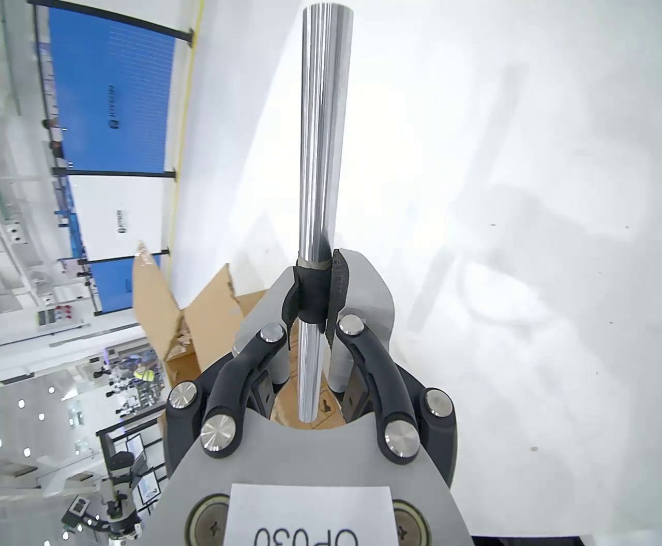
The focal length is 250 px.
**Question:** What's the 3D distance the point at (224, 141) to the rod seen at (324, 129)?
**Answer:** Approximately 219.2 cm.

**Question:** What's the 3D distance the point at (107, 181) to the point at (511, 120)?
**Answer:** Approximately 354.9 cm.

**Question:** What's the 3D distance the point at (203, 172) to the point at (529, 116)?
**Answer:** Approximately 265.7 cm.

